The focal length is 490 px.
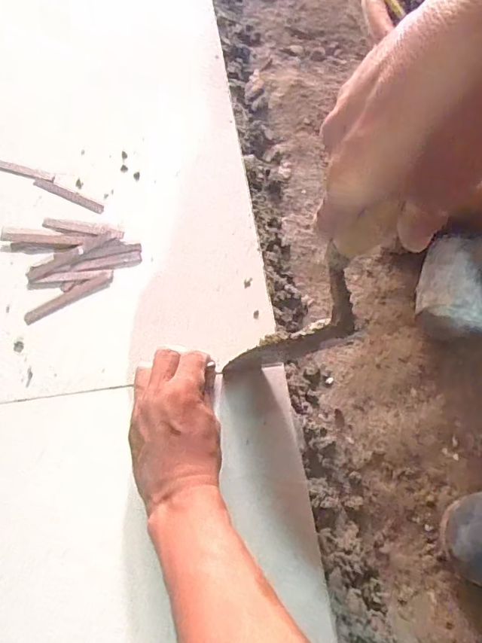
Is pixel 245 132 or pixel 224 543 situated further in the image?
pixel 245 132

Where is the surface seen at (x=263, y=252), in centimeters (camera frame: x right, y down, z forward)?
(2.4, -7.1, 50.3)

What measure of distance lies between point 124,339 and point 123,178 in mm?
182

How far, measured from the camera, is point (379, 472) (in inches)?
18.14

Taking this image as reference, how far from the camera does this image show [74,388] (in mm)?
442

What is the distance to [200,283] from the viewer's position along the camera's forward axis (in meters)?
0.482

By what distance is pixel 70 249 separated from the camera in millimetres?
487

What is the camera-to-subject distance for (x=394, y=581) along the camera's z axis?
1.409 ft

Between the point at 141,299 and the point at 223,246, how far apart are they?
0.319ft

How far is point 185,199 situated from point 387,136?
1.104ft

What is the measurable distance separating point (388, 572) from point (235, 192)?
397 mm

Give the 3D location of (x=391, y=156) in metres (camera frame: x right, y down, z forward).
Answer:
(0.064, -0.071, 0.210)

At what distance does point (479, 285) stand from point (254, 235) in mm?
219

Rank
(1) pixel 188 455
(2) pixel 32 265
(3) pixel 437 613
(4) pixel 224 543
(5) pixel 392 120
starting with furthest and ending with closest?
(2) pixel 32 265 > (3) pixel 437 613 > (1) pixel 188 455 > (4) pixel 224 543 > (5) pixel 392 120

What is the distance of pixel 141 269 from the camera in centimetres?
48.5

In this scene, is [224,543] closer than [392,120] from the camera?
No

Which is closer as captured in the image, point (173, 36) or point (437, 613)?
point (437, 613)

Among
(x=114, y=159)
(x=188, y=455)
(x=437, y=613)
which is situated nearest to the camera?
(x=188, y=455)

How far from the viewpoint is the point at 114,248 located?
0.491m

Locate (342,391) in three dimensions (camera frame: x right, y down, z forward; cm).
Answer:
(10.0, 6.9, 48.1)

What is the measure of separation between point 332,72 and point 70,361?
506 millimetres

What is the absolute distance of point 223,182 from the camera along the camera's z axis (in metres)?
0.529

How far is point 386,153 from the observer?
210 mm
